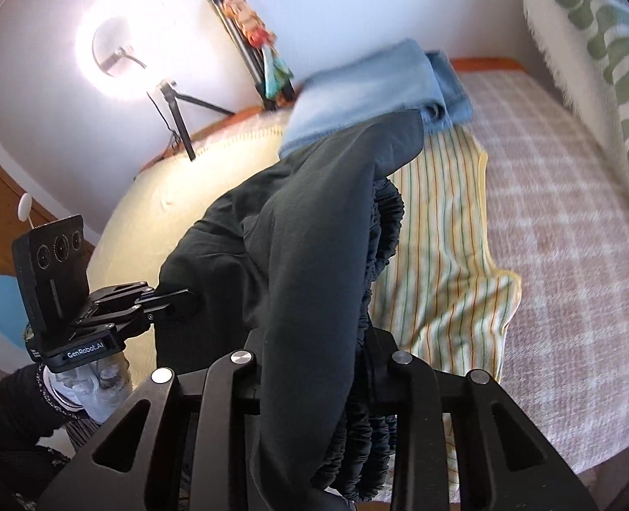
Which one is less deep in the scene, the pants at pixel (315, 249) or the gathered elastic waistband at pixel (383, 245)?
The pants.

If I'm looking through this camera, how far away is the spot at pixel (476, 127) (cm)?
26.6 cm.

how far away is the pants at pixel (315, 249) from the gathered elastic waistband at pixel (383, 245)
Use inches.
2.0 in.

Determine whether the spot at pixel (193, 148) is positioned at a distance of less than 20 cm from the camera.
Nope.

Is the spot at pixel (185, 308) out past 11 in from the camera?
Nope.

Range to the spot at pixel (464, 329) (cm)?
17.2 cm.

